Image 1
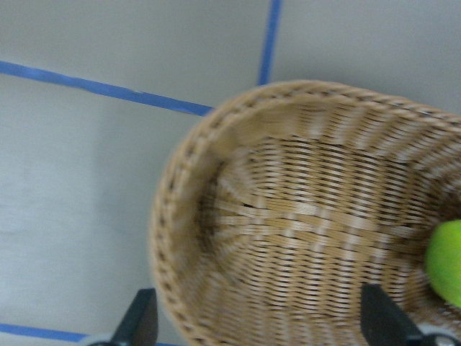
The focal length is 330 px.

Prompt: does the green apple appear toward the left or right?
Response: Right

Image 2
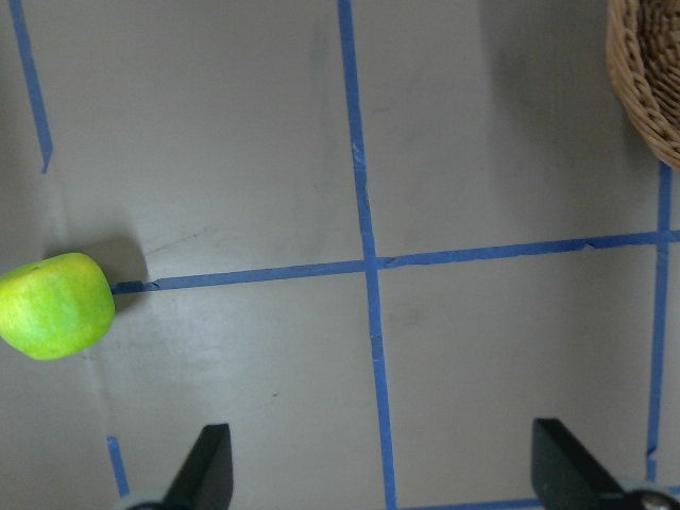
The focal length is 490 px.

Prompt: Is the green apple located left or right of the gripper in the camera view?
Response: Left

